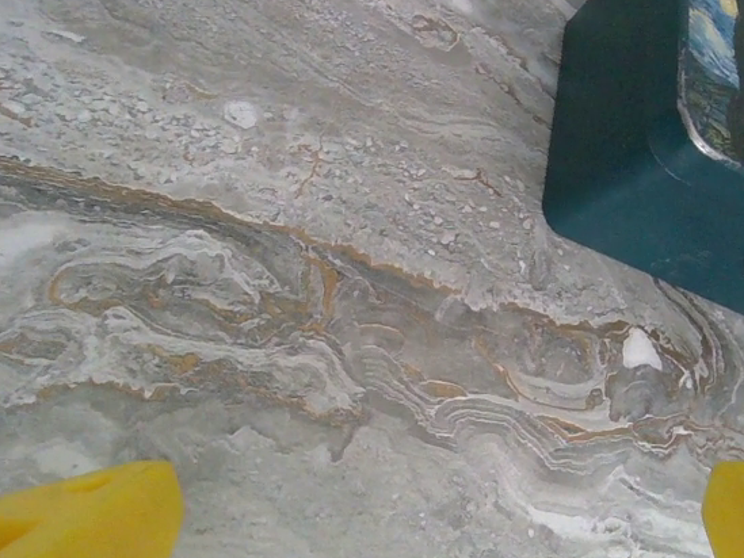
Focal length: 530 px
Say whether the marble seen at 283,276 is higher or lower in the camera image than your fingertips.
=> higher
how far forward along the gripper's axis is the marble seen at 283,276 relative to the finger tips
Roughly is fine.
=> 83 millimetres
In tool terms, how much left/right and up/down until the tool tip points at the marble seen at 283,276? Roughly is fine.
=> 47 millimetres to the left; 2 millimetres up
